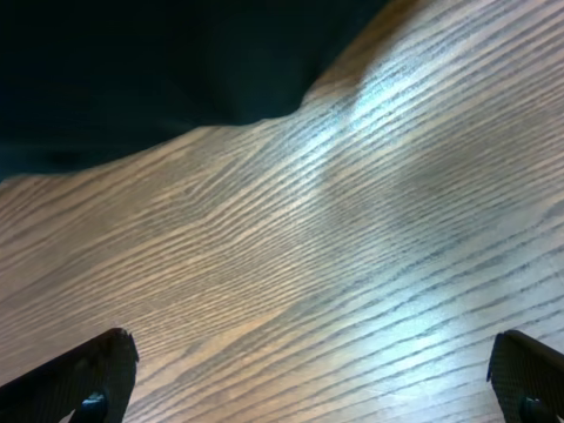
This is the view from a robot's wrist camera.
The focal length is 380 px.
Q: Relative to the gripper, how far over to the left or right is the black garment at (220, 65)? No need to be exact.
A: left by 5 cm
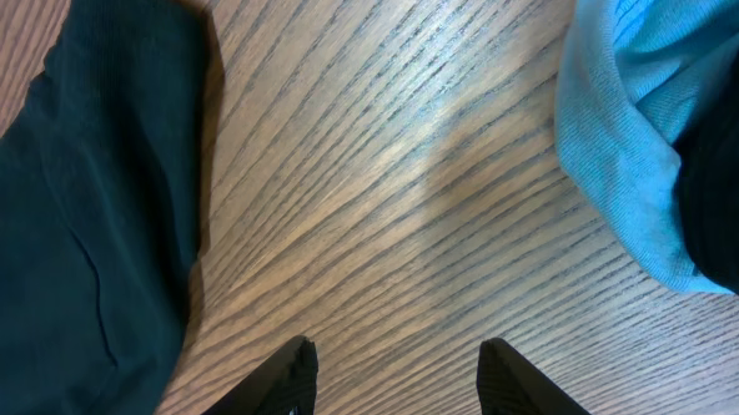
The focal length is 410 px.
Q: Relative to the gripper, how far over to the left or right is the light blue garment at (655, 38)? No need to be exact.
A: right by 7 cm
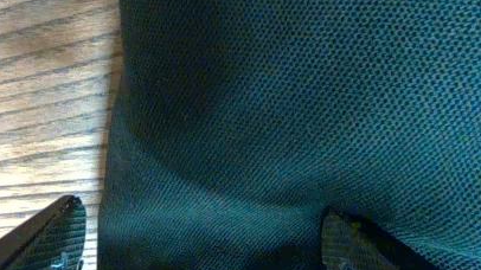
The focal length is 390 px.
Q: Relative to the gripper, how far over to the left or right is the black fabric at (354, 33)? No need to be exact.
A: right by 3 cm
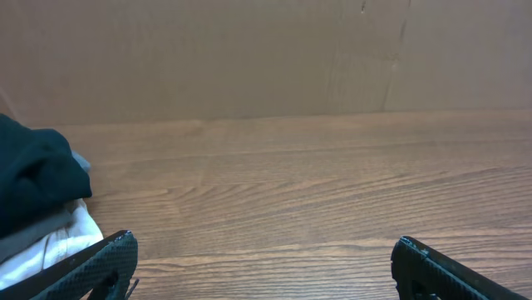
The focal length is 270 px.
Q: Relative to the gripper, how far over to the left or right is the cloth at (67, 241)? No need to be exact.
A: left by 20 cm
